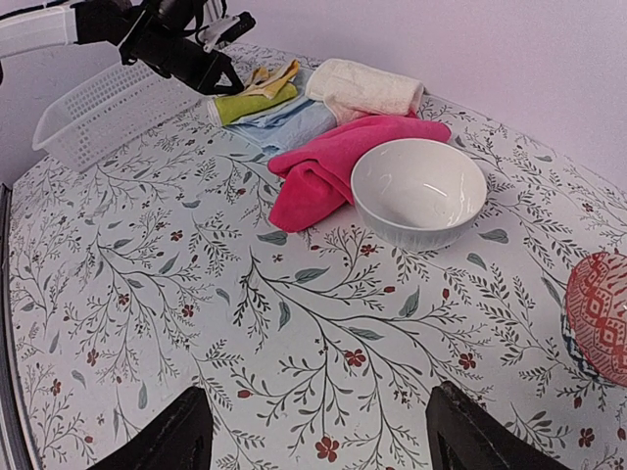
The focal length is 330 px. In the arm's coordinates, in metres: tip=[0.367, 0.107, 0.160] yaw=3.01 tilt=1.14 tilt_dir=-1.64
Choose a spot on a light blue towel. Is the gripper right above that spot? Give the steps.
Light blue towel: at (288, 122)
Spot straight below the gripper: (346, 439)
Error right in the picture ≈ -0.046 m
Error up in the picture ≈ 0.348 m
Picture right, in the arm's axes = (cos(yaw), sin(yaw)) = (cos(3.01), sin(3.01)) = (-0.991, 0.131)
Picture up, in the arm's axes = (-sin(yaw), cos(yaw)) = (-0.131, -0.991)
Move = error right × picture right + error up × picture up = -0.046 × (-0.991, 0.131) + 0.348 × (-0.131, -0.991) = (0.000, -0.351) m
New position = tip + move = (0.367, 0.107) + (0.000, -0.351) = (0.367, -0.244) m
Length of the move = √(0.000² + (-0.351)²) = 0.351 m
Lined up (within 0.02 m)? 0.351 ≥ 0.02, so no
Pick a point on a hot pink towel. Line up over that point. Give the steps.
Hot pink towel: at (333, 163)
Spot straight below the gripper: (346, 439)
Error right in the picture ≈ 0.006 m (as if seen from straight overhead; perspective puts the point's pixel left of the landing spot)
Error up in the picture ≈ 0.219 m
Picture right, in the arm's axes = (cos(yaw), sin(yaw)) = (cos(3.01), sin(3.01)) = (-0.991, 0.131)
Picture up, in the arm's axes = (-sin(yaw), cos(yaw)) = (-0.131, -0.991)
Move = error right × picture right + error up × picture up = 0.006 × (-0.991, 0.131) + 0.219 × (-0.131, -0.991) = (-0.035, -0.216) m
New position = tip + move = (0.367, 0.107) + (-0.035, -0.216) = (0.332, -0.109) m
Length of the move = √((-0.035)² + (-0.216)²) = 0.219 m
Already lined up (within 0.02 m)? 0.219 ≥ 0.02, so no
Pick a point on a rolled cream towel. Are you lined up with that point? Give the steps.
Rolled cream towel: at (363, 88)
Spot straight below the gripper: (346, 439)
Error right in the picture ≈ 0.053 m
Error up in the picture ≈ 0.373 m
Picture right, in the arm's axes = (cos(yaw), sin(yaw)) = (cos(3.01), sin(3.01)) = (-0.991, 0.131)
Picture up, in the arm's axes = (-sin(yaw), cos(yaw)) = (-0.131, -0.991)
Move = error right × picture right + error up × picture up = 0.053 × (-0.991, 0.131) + 0.373 × (-0.131, -0.991) = (-0.101, -0.363) m
New position = tip + move = (0.367, 0.107) + (-0.101, -0.363) = (0.266, -0.256) m
Length of the move = √((-0.101)² + (-0.363)²) = 0.377 m
Lined up (within 0.02 m)? 0.377 ≥ 0.02, so no
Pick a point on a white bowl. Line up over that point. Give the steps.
White bowl: at (419, 191)
Spot straight below the gripper: (346, 439)
Error right in the picture ≈ 0.087 m
Error up in the picture ≈ 0.211 m
Picture right, in the arm's axes = (cos(yaw), sin(yaw)) = (cos(3.01), sin(3.01)) = (-0.991, 0.131)
Picture up, in the arm's axes = (-sin(yaw), cos(yaw)) = (-0.131, -0.991)
Move = error right × picture right + error up × picture up = 0.087 × (-0.991, 0.131) + 0.211 × (-0.131, -0.991) = (-0.114, -0.198) m
New position = tip + move = (0.367, 0.107) + (-0.114, -0.198) = (0.253, -0.091) m
Length of the move = √((-0.114)² + (-0.198)²) = 0.228 m
Already lined up (within 0.02 m)? 0.228 ≥ 0.02, so no
